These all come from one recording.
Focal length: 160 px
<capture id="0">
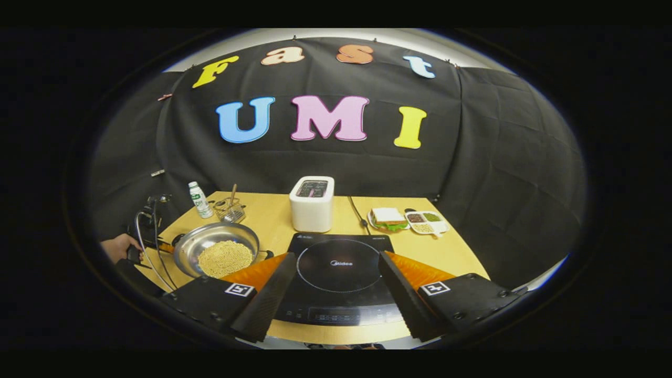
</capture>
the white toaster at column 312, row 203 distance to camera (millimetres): 424
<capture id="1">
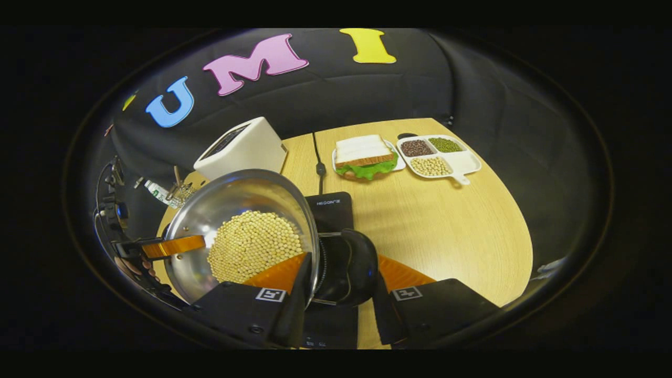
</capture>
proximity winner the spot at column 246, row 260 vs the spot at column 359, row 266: spot at column 359, row 266
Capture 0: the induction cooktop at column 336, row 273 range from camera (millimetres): 310
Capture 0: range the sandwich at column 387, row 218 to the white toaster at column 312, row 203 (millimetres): 247
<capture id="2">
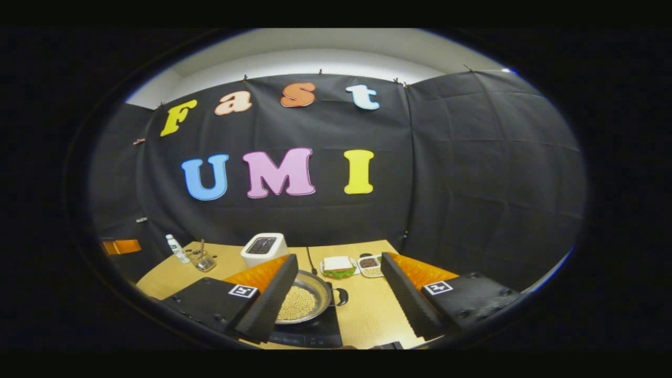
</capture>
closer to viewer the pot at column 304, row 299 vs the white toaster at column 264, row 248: pot
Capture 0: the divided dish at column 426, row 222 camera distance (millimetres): 511
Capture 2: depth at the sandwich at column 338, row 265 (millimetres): 498
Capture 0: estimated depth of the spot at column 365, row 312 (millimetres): 215
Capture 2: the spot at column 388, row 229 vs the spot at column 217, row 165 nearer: spot at column 217, row 165
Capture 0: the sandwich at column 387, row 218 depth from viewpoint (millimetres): 496
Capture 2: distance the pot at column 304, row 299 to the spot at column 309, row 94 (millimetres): 1002
